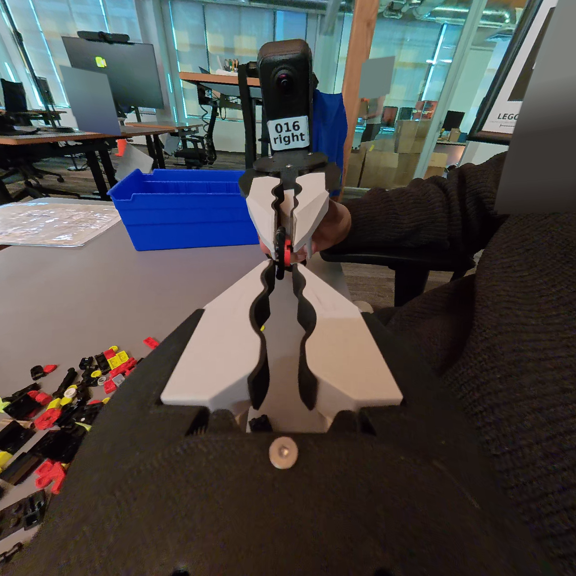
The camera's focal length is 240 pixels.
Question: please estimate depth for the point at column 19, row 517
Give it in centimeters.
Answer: ~14.7 centimeters.

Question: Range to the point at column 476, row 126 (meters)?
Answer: ~0.633 meters.

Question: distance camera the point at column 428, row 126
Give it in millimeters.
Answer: ~3578 millimeters.

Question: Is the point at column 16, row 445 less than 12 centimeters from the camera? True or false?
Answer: False.

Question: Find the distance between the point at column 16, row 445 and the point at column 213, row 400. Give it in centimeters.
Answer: ~22.8 centimeters.

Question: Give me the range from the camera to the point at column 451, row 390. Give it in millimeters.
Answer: ~155 millimeters.

